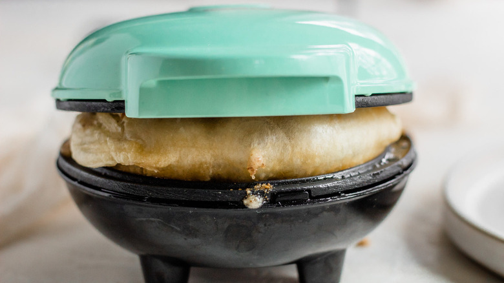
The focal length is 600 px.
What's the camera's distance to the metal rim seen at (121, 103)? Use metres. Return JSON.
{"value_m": 0.214}

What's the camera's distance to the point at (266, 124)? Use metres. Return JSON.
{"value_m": 0.219}

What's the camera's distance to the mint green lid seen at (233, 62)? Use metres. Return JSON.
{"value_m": 0.196}

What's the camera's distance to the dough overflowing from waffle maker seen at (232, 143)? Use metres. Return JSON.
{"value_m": 0.216}

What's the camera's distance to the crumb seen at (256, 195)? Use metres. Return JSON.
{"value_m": 0.208}

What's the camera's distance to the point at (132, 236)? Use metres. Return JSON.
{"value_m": 0.226}

